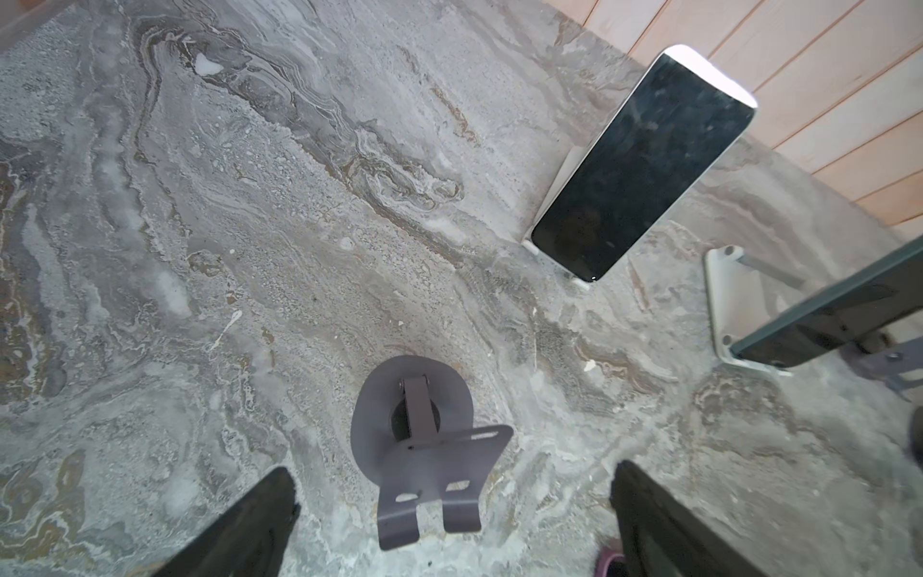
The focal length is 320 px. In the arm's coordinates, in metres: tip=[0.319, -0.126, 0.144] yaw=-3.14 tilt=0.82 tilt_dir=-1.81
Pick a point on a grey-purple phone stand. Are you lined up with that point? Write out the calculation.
Grey-purple phone stand: at (421, 453)
Going straight down, the gripper lands at: (420, 463)
Offset right in the picture ~ 0.000 m
Offset up in the picture ~ 0.004 m
Picture right, in the arm's axes = (cos(yaw), sin(yaw)) = (cos(-3.14), sin(-3.14)) = (-1.000, -0.002)
Picture up, in the arm's axes = (-sin(yaw), cos(yaw)) = (0.002, -1.000)
Move = offset right * picture right + offset up * picture up = 0.000 * (-1.000, -0.002) + 0.004 * (0.002, -1.000) = (0.000, -0.004) m
Goal = tip + move = (0.319, -0.126) + (0.000, -0.004) = (0.319, -0.130) m
Length of the move = sqrt(0.000**2 + (-0.004)**2) = 0.004 m
Lined up (within 0.02 m)? 0.004 < 0.02, so yes
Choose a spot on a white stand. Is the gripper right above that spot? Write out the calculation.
White stand: at (738, 311)
Going straight down, the gripper lands at: (420, 463)
Offset right in the picture ~ 0.324 m
Offset up in the picture ~ 0.106 m
Picture right, in the arm's axes = (cos(yaw), sin(yaw)) = (cos(-3.14), sin(-3.14)) = (-1.000, -0.002)
Picture up, in the arm's axes = (-sin(yaw), cos(yaw)) = (0.002, -1.000)
Move = offset right * picture right + offset up * picture up = 0.324 * (-1.000, -0.002) + 0.106 * (0.002, -1.000) = (-0.324, -0.107) m
Goal = tip + move = (0.319, -0.126) + (-0.324, -0.107) = (-0.005, -0.233) m
Length of the move = sqrt((-0.324)**2 + (-0.107)**2) = 0.341 m
Lined up (within 0.02 m)? 0.341 >= 0.02, so no
